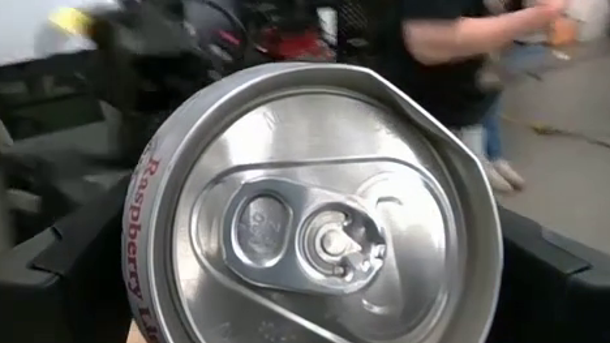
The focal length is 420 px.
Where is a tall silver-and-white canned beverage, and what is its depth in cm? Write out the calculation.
Position in the image: (313, 227)
Edge pixels: (127, 207), (494, 207)
Size in the image = 494 - 127 = 367 px
True size ~ 6.7 cm
Depth = focal length * true size / size in the image = 420 * 6.7 / 367 = 7.7 cm
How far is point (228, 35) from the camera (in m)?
0.981
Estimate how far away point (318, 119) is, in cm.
7.8
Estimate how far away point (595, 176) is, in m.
2.341
